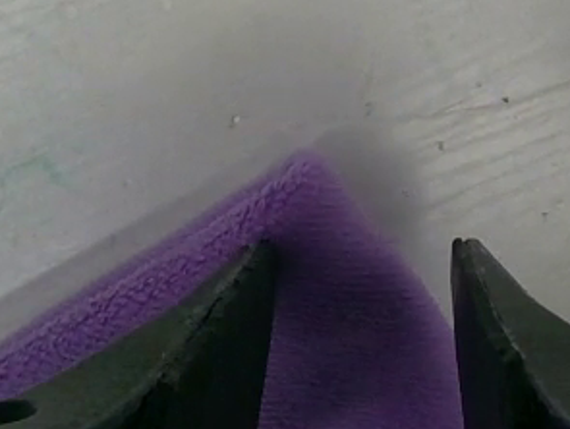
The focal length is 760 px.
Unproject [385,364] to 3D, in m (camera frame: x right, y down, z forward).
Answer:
(0.024, 0.035, 0.182)

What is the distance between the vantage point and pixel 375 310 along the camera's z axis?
0.178 m

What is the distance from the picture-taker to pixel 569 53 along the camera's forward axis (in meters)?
0.165

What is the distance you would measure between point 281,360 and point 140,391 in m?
0.100

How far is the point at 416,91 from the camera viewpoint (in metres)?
0.167

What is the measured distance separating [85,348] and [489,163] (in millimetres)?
100

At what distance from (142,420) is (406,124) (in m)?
0.110

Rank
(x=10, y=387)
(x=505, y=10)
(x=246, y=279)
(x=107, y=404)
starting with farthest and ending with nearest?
1. (x=10, y=387)
2. (x=505, y=10)
3. (x=246, y=279)
4. (x=107, y=404)

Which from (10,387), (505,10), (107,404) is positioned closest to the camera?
(107,404)

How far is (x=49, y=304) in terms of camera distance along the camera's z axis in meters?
0.181

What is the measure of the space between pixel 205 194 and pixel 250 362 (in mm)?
58

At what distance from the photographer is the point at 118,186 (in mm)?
174

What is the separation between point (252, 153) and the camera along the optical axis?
17.1 cm

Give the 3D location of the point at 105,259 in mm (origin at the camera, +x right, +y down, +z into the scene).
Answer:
(-39, 10, 178)

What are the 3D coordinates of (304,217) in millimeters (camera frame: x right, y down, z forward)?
(5, 0, 171)

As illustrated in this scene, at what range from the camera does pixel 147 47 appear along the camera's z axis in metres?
0.165

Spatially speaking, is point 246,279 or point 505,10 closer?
point 246,279

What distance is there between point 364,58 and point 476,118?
30 millimetres

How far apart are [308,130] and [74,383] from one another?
9.3cm

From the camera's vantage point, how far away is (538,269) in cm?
18.0

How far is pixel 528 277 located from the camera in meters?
0.181

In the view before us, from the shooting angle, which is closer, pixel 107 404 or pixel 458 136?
pixel 107 404
